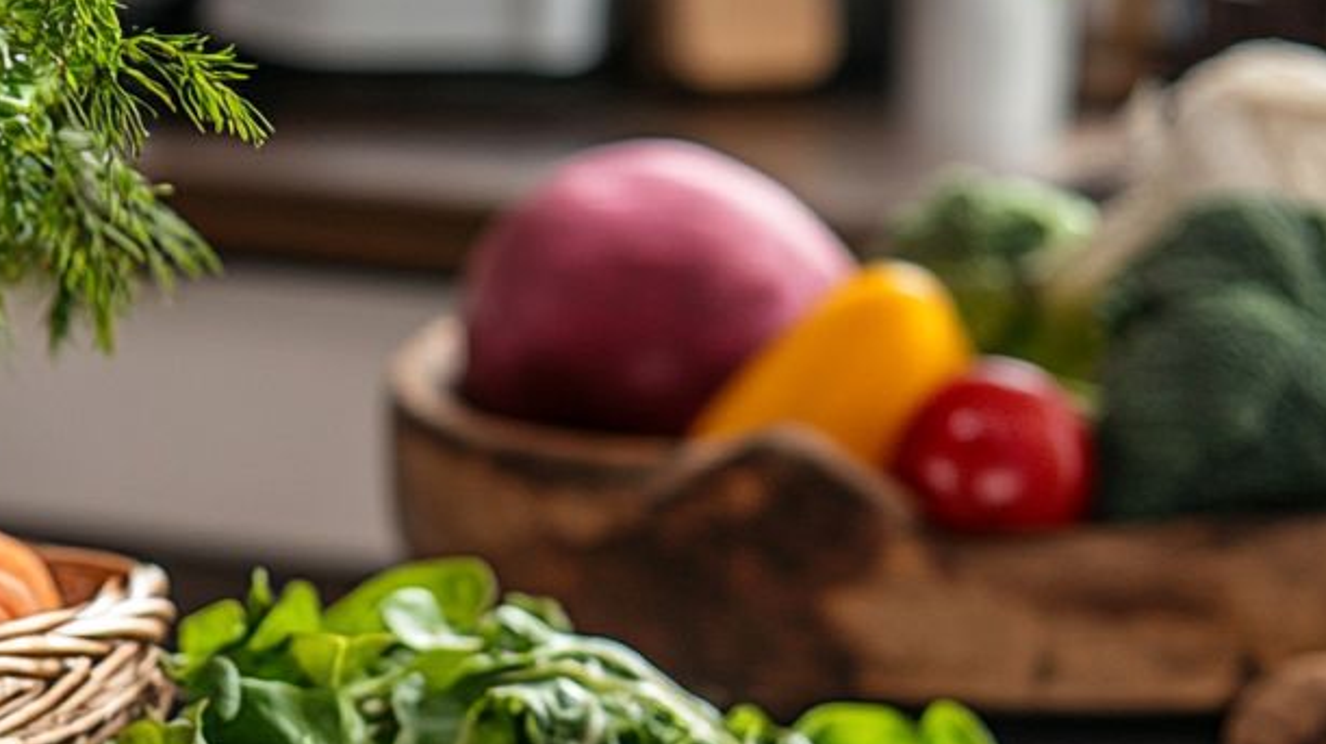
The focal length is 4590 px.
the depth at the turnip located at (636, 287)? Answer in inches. Roughly 41.0 in.
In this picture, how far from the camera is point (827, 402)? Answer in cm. The camera is 99.5 cm from point (827, 402).
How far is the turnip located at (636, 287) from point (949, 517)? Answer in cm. Roughly 11.2 cm in a straight line.
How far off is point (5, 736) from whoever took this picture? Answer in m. It's 0.701 m away.
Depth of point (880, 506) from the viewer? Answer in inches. 37.9 in from the camera.
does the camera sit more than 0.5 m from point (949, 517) yep
